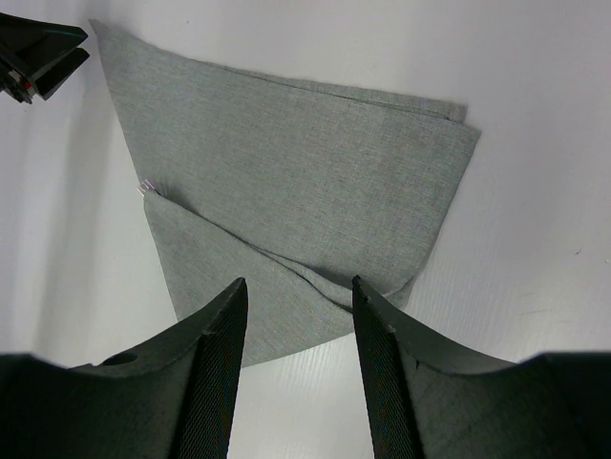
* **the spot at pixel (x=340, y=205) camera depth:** 34.2cm
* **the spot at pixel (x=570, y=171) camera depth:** 26.4cm
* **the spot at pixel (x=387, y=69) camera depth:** 32.3cm
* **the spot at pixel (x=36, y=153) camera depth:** 56.5cm
